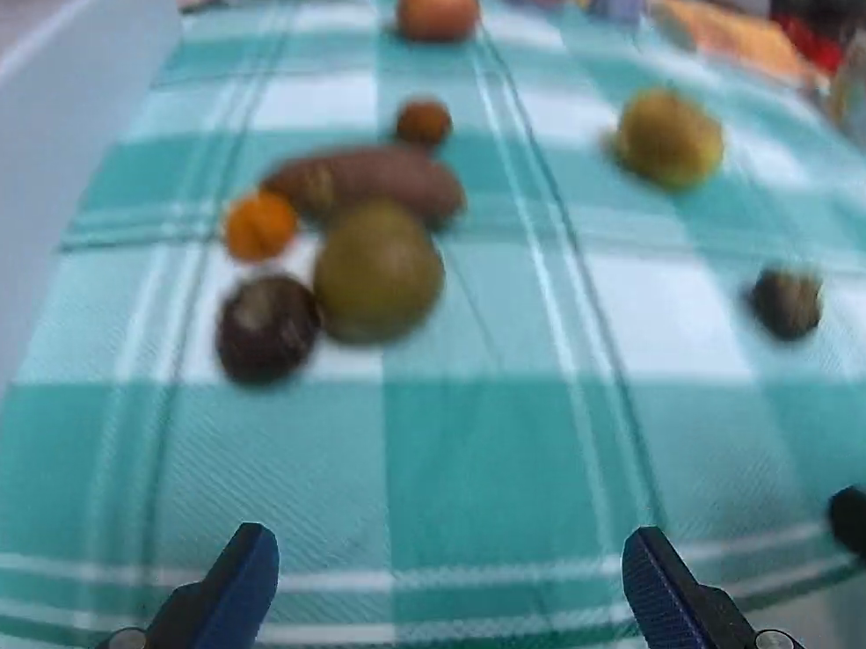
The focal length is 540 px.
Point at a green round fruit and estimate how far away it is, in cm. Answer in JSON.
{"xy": [380, 272], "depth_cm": 17.7}
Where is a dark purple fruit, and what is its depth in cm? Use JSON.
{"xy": [267, 326], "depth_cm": 17.6}
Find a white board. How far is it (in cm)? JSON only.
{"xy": [41, 98], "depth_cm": 16.7}
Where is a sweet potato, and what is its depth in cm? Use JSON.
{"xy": [365, 181], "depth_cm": 21.4}
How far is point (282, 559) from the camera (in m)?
0.15
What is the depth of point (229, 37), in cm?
36.4
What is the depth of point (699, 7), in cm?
53.0
